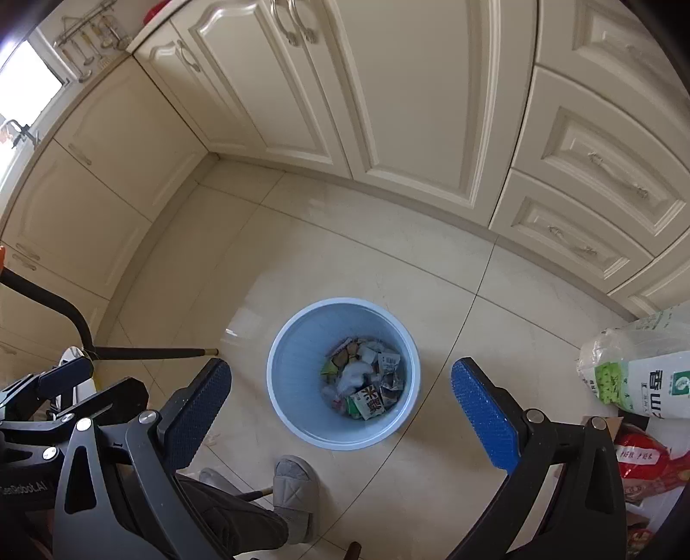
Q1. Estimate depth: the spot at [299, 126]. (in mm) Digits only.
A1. 650

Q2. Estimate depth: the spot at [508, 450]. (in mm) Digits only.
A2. 62

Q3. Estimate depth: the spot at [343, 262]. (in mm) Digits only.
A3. 779

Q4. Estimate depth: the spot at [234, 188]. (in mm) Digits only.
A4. 1020

